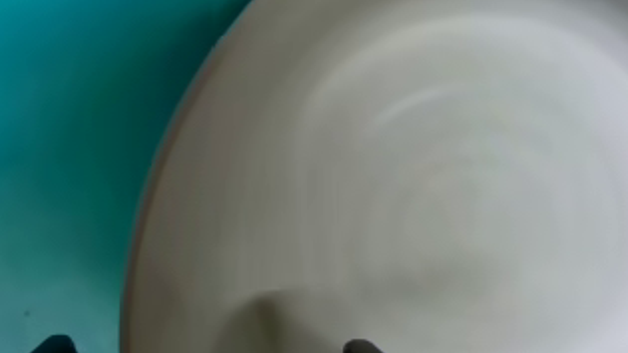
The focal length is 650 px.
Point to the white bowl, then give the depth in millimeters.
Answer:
[473,180], 126 millimeters

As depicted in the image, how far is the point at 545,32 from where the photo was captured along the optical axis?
120mm

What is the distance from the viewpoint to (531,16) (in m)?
0.118

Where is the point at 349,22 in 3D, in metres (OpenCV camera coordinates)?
(0.006, -0.027, 0.113)

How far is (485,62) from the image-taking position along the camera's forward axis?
12.1 centimetres

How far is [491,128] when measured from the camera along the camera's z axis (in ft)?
0.407

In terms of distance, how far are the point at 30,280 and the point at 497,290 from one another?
0.295 ft

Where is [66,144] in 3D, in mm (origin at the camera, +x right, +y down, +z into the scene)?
(-47, -6, 118)

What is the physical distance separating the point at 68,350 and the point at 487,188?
79mm

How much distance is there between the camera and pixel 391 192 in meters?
0.124

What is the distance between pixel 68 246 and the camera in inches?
4.80

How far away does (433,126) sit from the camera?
12.2 cm

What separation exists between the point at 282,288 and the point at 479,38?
57 mm

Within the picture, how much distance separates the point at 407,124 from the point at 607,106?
0.036m

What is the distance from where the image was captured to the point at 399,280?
127 millimetres
